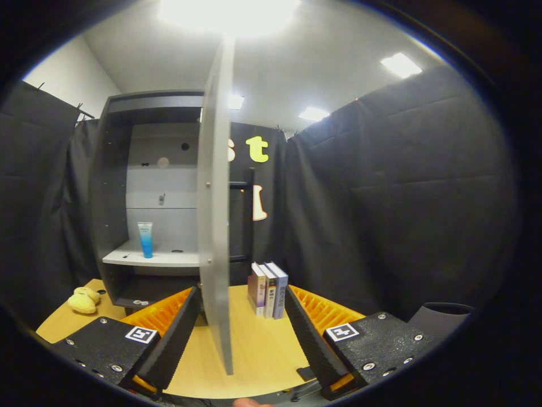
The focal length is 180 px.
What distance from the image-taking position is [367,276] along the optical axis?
0.79m

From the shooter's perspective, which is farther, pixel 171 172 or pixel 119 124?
pixel 171 172

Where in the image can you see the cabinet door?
(215,226)

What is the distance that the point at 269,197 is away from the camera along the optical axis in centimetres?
136.6

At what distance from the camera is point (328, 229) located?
1.05 meters

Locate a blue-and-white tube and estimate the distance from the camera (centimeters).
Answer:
(145, 239), 46.8 centimeters

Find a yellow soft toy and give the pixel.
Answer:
(83,301)

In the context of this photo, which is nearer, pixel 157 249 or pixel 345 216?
pixel 157 249

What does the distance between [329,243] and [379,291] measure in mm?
450

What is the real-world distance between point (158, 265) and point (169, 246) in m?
0.18

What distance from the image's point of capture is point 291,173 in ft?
4.54

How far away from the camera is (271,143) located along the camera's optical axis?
4.771 feet

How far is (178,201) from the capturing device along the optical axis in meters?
0.71

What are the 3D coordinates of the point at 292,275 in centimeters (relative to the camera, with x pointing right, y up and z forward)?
(16.2, -56.9, 120.7)

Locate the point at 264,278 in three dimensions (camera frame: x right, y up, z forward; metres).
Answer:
(-0.016, -0.294, 0.584)

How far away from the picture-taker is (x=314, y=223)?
3.764 feet

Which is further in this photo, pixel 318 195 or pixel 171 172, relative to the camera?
pixel 318 195

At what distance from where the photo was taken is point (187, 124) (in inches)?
28.68

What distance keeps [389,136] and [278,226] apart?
101.2 cm

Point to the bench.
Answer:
(256, 350)

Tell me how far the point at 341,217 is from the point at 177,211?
83.9cm
